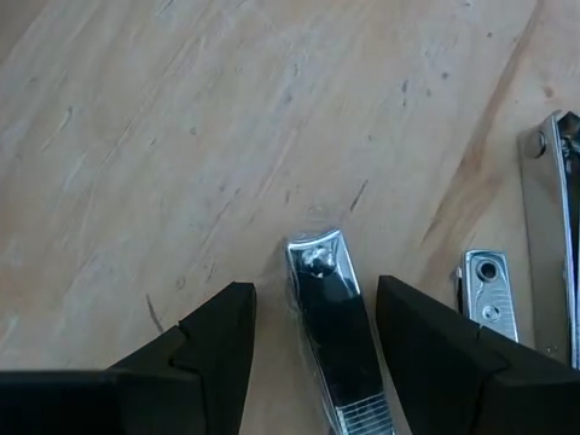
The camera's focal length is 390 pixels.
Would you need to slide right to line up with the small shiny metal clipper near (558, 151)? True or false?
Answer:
true
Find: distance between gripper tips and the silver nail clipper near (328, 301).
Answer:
1.4 cm
